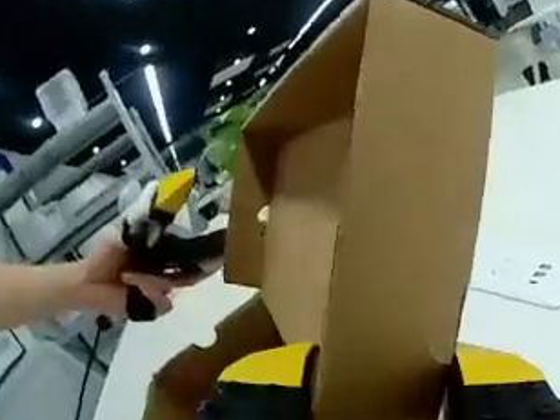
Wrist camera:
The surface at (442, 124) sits 0.09 m from the camera.
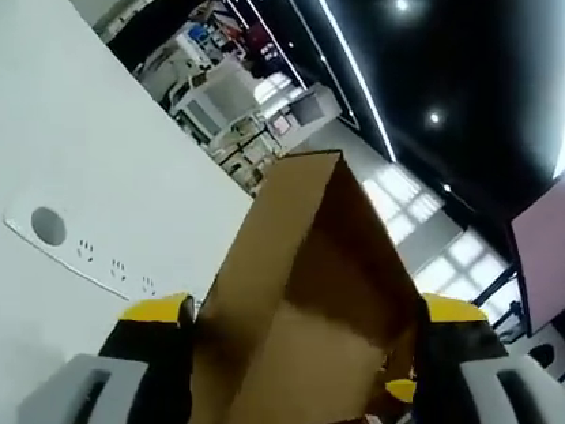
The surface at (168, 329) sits 0.09 m from the camera.
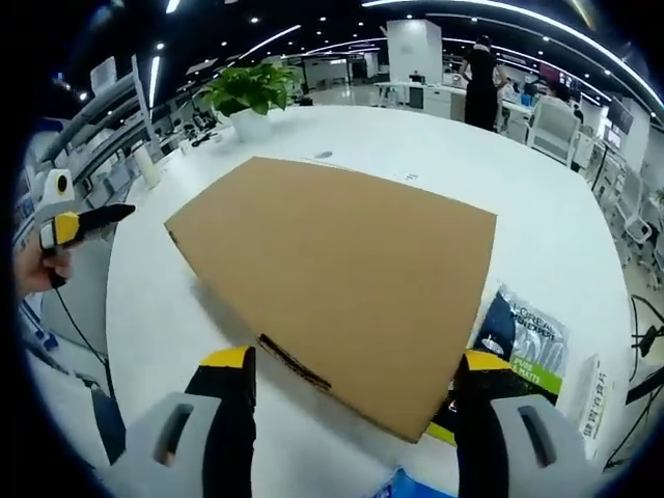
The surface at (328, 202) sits 0.15 m from the camera.
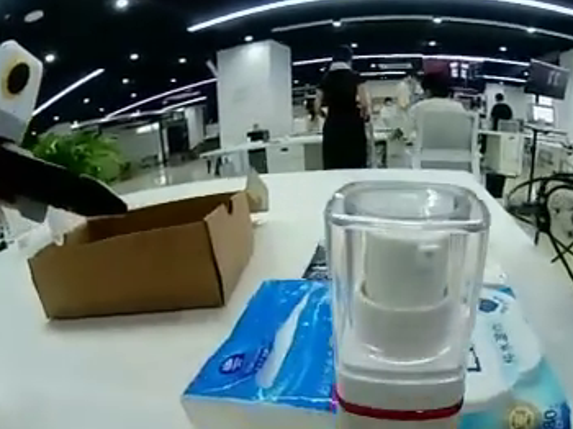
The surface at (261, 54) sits 5.55 m from the camera.
